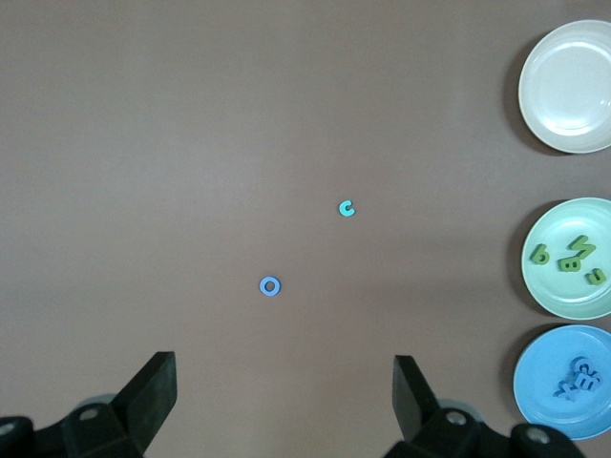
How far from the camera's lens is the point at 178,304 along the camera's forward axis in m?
0.630

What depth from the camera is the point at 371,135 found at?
60.2cm

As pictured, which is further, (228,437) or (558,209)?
(228,437)

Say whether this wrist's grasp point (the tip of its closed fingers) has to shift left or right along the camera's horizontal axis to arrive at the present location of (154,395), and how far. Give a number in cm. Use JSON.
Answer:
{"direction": "left", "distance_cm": 4.4}

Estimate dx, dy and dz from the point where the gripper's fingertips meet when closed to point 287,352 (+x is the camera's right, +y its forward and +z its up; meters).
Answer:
(-0.025, 0.469, -0.142)

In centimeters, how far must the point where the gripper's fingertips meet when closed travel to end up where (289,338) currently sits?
48.2

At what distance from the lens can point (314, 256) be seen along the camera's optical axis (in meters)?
0.619

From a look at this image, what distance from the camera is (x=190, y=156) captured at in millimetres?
609

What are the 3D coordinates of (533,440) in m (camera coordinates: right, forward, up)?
(0.057, 0.093, -0.053)

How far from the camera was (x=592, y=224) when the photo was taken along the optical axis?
59.9 centimetres

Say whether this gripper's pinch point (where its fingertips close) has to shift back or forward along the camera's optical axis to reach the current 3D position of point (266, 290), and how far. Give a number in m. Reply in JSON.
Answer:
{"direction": "forward", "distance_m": 0.461}

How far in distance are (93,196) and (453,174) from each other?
1.972ft

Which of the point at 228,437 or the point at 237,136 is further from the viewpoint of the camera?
the point at 228,437

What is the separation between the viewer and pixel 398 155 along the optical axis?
0.603 metres

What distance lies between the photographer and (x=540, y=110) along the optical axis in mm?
589

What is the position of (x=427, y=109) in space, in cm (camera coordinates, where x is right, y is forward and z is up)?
(19.2, 59.7, 20.1)

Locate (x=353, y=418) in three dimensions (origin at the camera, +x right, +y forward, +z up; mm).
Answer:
(79, 640, -322)

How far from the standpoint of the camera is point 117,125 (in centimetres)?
60.7

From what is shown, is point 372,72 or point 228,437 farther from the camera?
point 228,437

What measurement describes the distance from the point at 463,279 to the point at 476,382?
7.18 inches

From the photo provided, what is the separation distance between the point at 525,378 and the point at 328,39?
0.647 metres

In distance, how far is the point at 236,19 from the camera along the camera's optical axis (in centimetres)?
59.0

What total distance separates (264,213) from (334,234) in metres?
0.121

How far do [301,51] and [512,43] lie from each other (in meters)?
0.337

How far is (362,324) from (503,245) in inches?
10.63
